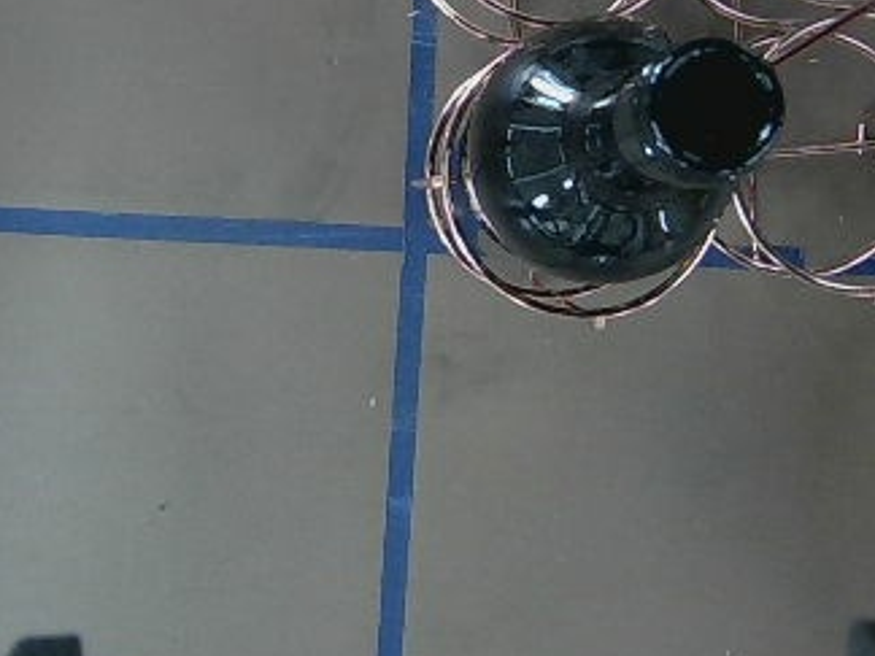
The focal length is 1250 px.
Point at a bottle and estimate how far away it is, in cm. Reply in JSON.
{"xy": [625, 201], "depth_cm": 31.0}
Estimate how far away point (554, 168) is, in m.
0.313
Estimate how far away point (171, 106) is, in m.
0.482
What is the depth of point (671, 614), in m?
0.489
